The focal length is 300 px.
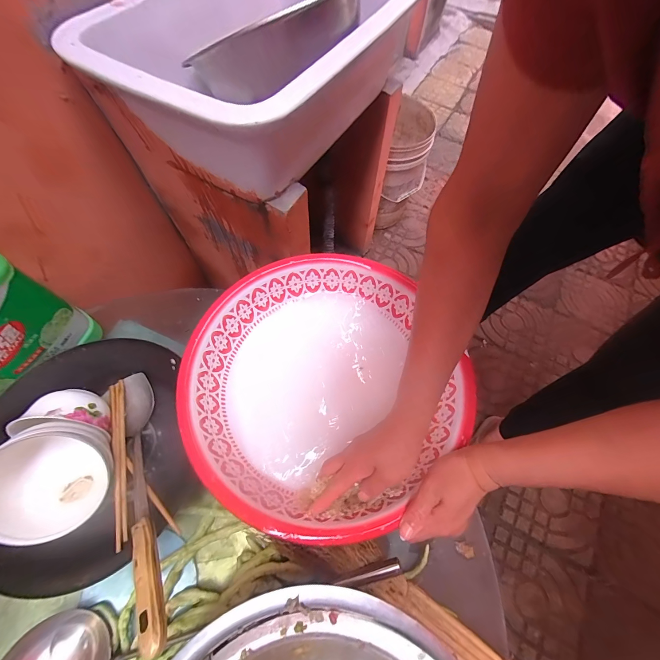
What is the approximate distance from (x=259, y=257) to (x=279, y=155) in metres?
0.247

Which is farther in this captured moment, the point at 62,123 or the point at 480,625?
the point at 62,123

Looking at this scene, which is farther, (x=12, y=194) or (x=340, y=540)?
(x=12, y=194)

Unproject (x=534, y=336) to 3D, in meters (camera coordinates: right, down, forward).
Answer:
(0.735, 0.023, 1.083)

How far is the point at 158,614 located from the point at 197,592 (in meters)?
0.117

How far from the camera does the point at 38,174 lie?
1.683 feet

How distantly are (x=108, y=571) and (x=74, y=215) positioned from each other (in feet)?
1.987

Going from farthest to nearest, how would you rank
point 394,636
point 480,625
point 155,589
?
point 480,625
point 155,589
point 394,636

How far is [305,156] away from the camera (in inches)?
21.21

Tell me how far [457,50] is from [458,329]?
2290mm

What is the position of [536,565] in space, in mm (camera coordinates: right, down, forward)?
(548, 623, 797)

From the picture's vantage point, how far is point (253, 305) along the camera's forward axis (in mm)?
493

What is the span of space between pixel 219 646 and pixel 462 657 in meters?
0.264

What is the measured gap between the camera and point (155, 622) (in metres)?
0.287

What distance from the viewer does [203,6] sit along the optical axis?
561 mm

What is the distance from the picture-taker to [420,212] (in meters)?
1.327

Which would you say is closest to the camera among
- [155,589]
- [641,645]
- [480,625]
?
[155,589]

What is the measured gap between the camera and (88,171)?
577mm

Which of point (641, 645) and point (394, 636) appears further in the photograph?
point (641, 645)

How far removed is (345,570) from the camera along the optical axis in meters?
0.365

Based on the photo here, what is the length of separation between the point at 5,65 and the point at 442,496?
790 mm

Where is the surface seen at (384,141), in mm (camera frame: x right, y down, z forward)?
(150, -517, 825)

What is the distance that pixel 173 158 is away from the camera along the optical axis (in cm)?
54.2
